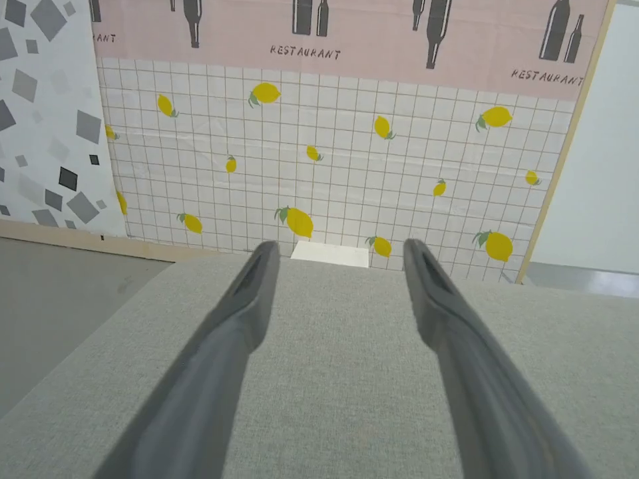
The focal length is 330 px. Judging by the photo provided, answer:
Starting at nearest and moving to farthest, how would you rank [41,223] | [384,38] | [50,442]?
1. [50,442]
2. [384,38]
3. [41,223]

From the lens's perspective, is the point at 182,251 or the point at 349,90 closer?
the point at 349,90

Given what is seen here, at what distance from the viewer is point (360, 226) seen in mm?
984

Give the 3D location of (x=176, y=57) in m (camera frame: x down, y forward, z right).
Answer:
(-0.483, 0.846, -0.379)

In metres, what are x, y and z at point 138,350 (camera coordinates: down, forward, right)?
(0.109, 0.324, -0.178)

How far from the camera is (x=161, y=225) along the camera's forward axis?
3.536ft

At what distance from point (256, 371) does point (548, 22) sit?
95.5cm

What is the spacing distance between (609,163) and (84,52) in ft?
5.188

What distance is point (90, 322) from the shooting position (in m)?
0.876

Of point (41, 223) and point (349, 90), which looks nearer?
point (349, 90)

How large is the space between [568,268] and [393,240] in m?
0.695

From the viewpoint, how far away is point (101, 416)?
256 mm

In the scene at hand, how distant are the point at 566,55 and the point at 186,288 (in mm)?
964

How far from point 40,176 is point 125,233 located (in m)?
0.324

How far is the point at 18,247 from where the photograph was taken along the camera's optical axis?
117.2 centimetres

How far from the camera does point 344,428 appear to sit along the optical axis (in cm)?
24.8

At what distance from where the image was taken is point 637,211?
101.7cm

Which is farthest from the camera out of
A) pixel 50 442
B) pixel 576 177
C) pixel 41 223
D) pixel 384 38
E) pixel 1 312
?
pixel 41 223

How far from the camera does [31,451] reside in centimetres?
22.9

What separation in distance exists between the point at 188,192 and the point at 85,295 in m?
0.428

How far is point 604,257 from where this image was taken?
1.099 meters

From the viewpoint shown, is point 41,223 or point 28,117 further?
point 41,223

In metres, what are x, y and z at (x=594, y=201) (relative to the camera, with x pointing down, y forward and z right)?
(-0.125, 1.021, 0.900)
